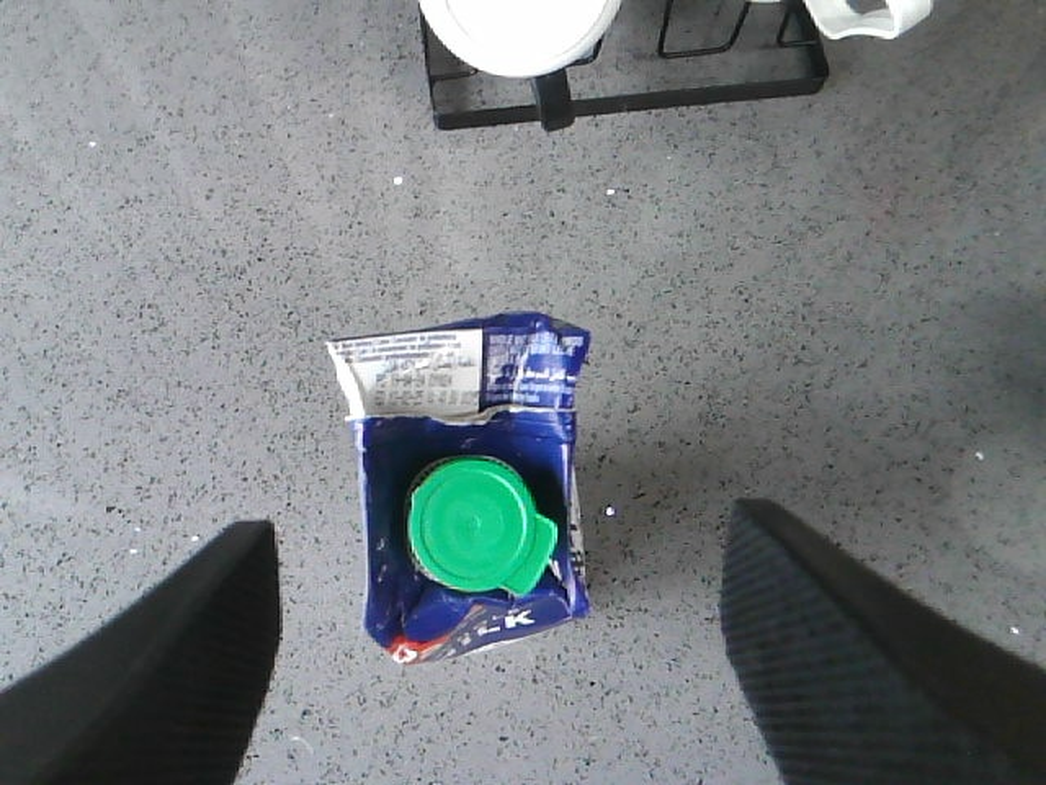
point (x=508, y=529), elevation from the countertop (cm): 19.5
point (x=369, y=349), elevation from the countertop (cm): 20.1
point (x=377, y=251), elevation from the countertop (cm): 0.0
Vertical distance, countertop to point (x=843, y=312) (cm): 0.0
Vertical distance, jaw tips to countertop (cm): 26.9
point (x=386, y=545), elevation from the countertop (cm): 18.5
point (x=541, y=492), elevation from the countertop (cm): 19.0
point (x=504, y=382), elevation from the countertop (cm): 19.4
